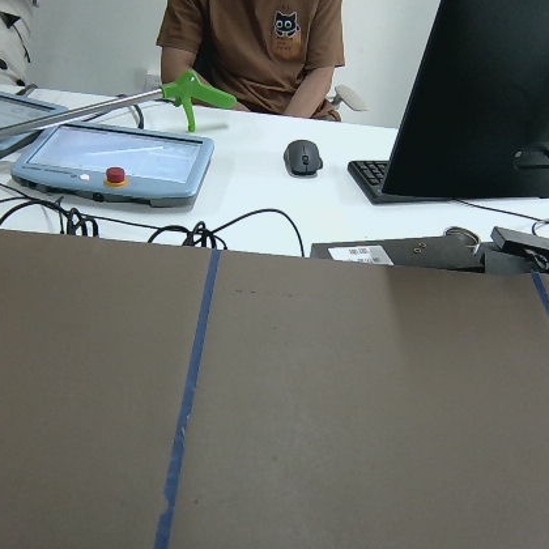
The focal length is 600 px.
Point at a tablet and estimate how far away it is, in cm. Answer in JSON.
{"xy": [98, 162], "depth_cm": 100.5}
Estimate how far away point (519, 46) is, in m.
0.697
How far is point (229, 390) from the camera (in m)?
0.559
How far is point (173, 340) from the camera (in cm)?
60.0
